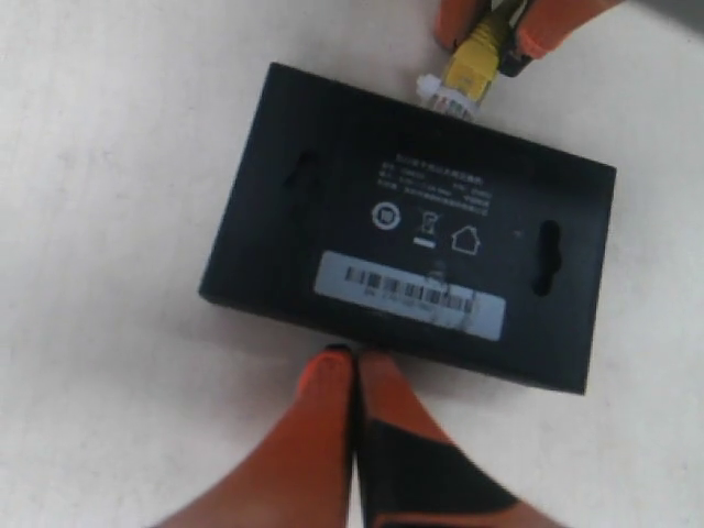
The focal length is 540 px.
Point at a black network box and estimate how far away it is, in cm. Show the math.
Pixel: (389, 224)
Edges: (237, 180), (597, 292)
Span in pixels = sqrt((597 - 237)**2 + (292 - 180)**2) = 377 px
Real span ~ 8.2 cm
Distance from the camera = focal length * real span / span in pixels = 540 * 8.2 / 377 = 11.7 cm
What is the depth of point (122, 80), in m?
0.136
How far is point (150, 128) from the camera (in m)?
0.135
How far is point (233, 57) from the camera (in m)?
0.142
